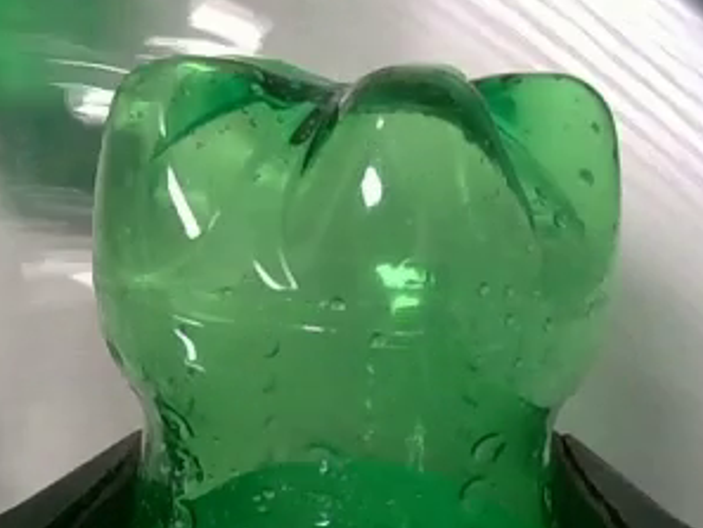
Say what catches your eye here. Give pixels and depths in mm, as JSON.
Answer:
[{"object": "green bottle", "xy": [351, 484], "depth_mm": 98}]

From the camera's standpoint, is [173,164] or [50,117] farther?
[50,117]

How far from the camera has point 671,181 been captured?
0.601 feet

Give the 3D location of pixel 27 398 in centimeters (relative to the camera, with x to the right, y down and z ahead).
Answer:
(-8.2, 3.4, 23.6)

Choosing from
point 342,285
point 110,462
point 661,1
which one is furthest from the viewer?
point 661,1

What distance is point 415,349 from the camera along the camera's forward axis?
9.9 centimetres

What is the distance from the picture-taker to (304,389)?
0.099m

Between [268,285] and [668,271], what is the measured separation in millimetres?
112

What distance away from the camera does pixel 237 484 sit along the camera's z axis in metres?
0.100

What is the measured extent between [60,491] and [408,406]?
0.047 metres

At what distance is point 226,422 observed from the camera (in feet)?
0.330

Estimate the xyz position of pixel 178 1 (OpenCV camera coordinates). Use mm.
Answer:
(-38, -58, 214)

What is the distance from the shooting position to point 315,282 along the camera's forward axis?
9.9cm

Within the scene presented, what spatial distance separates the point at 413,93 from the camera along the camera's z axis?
0.332ft

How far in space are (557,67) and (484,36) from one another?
0.65 inches

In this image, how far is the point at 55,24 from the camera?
8.37 inches

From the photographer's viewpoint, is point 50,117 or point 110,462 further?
point 50,117
